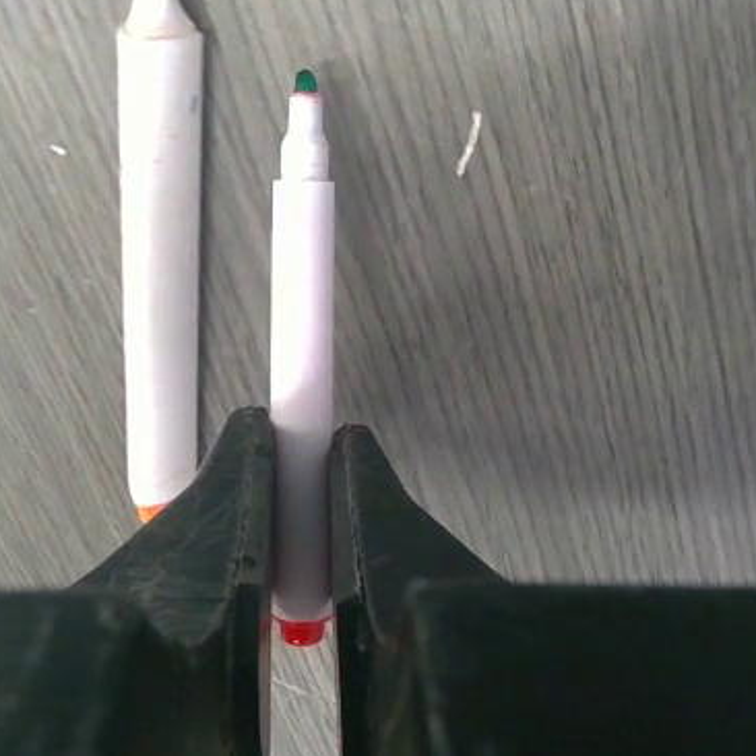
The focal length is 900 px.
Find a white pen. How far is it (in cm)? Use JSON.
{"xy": [155, 38], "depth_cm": 13.0}
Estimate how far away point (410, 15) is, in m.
0.124
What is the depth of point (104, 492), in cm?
18.9
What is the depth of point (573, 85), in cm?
12.2
